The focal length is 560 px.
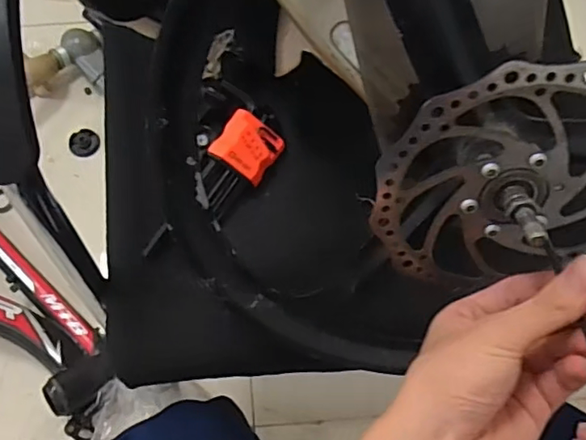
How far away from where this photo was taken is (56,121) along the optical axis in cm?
103.6

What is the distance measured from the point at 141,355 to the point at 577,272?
1.228ft

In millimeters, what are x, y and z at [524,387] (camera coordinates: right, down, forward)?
(123, 89, 307)

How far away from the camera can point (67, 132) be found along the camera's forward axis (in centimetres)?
103.3

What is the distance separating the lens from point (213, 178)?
50.4 cm

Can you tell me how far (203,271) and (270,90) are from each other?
0.716ft

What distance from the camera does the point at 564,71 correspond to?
27.8 centimetres

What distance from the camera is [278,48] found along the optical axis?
0.47 m

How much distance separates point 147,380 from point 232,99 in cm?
26.9

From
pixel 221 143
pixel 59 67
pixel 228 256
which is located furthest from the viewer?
pixel 59 67

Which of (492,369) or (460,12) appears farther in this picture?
(460,12)

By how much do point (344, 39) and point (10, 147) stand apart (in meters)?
0.24

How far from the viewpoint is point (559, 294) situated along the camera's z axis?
0.27m

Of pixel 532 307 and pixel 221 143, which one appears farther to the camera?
pixel 221 143

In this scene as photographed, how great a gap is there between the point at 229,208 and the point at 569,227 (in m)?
0.28

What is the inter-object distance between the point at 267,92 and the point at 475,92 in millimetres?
292

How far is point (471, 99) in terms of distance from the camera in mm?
284

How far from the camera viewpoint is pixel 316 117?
0.54 meters

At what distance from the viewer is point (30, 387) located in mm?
847

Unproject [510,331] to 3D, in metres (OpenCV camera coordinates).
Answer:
(0.103, 0.053, 0.275)

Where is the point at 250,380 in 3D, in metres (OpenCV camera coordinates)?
(-0.066, 0.249, 0.874)

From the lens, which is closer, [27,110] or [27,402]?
[27,110]

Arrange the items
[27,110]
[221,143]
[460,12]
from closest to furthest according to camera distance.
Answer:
1. [460,12]
2. [27,110]
3. [221,143]
